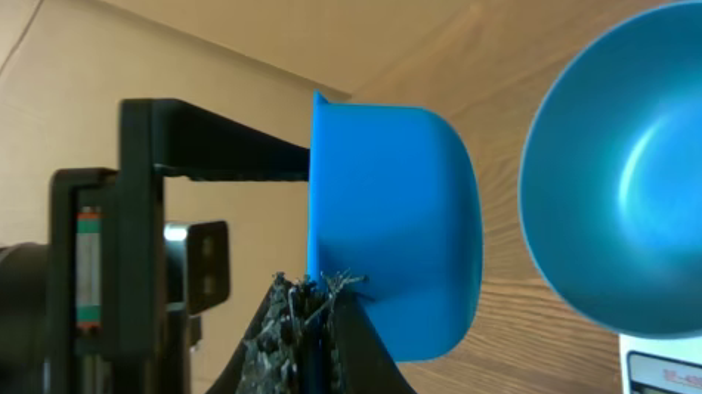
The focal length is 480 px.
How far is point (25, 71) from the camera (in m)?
0.81
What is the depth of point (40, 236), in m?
0.78
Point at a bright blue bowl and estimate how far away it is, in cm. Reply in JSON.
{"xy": [661, 176], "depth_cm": 29.1}
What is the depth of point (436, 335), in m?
0.11
